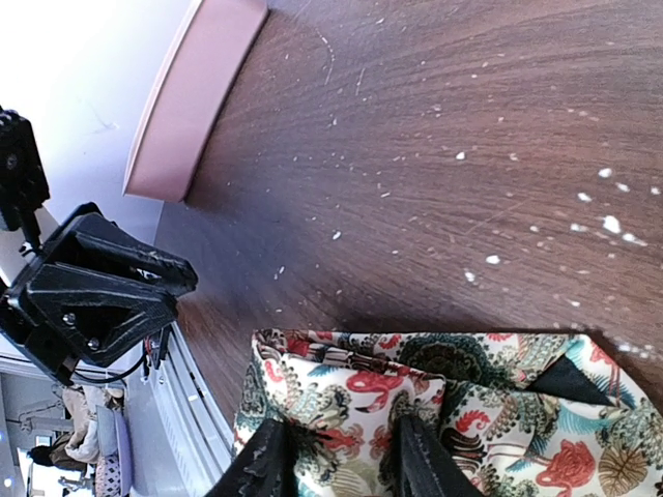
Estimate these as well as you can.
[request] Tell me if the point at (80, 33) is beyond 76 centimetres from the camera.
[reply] No
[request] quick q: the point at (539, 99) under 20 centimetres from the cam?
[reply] Yes
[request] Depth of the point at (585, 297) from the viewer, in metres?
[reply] I'd estimate 0.080 metres.
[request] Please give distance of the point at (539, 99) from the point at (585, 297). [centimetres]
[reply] 6.7 centimetres or so.
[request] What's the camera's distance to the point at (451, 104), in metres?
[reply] The point at (451, 104) sits about 0.130 metres away.
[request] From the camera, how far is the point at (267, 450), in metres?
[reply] Looks like 0.074 metres.
